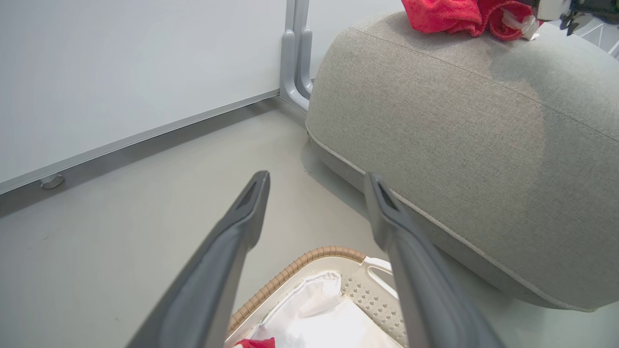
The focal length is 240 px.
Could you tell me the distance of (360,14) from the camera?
0.732 m

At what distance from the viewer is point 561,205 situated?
0.817 ft

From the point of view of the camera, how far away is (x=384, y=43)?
0.339m

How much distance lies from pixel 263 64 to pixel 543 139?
0.544 m

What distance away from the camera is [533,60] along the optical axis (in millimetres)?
281

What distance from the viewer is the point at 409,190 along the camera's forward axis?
0.361m

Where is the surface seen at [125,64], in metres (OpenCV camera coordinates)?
(-0.297, -0.169, 0.377)

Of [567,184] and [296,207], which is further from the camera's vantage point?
[296,207]

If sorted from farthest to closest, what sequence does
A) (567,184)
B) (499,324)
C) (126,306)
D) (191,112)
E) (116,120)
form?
1. (191,112)
2. (116,120)
3. (499,324)
4. (126,306)
5. (567,184)

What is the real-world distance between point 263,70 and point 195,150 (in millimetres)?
256

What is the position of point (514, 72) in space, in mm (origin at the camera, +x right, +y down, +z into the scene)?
(245, -114, 274)

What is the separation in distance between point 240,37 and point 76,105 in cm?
31.5

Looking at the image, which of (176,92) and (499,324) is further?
(176,92)

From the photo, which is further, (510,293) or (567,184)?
(510,293)

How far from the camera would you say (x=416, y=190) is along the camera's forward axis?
1.161ft

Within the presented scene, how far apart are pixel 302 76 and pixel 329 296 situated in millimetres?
569

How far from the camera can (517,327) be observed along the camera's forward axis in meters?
0.356

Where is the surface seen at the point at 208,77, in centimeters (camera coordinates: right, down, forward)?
(-21.0, -19.1, 50.1)

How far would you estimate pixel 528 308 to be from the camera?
14.99 inches

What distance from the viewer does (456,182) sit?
1.017ft

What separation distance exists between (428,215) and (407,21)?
11.50 inches

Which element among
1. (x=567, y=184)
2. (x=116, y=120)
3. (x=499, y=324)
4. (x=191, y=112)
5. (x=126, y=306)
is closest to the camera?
(x=567, y=184)

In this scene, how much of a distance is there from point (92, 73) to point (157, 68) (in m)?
0.097
